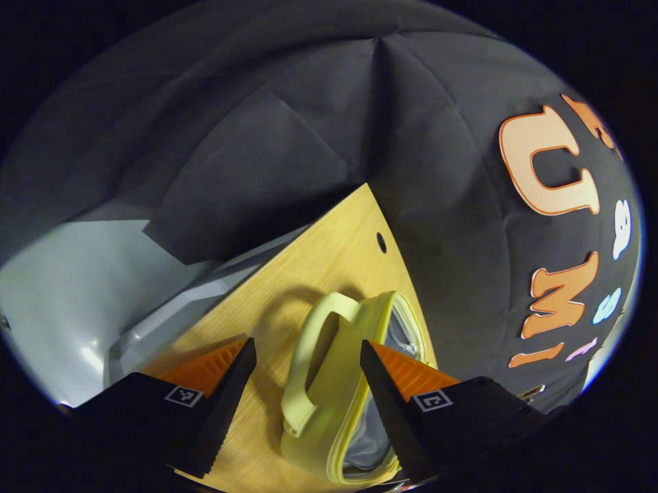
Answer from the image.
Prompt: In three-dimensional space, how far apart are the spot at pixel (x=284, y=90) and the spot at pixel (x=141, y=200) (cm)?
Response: 64.0

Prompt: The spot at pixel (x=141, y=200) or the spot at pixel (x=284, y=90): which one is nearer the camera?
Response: spot at pixel (x=284, y=90)

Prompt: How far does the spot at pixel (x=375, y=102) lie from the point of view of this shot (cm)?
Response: 43.6

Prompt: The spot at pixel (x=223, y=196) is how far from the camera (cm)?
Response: 62.1

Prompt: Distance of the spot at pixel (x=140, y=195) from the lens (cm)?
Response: 54.3

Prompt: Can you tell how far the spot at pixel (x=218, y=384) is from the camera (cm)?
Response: 7.3

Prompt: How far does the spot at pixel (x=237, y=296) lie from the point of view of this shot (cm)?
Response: 15.1

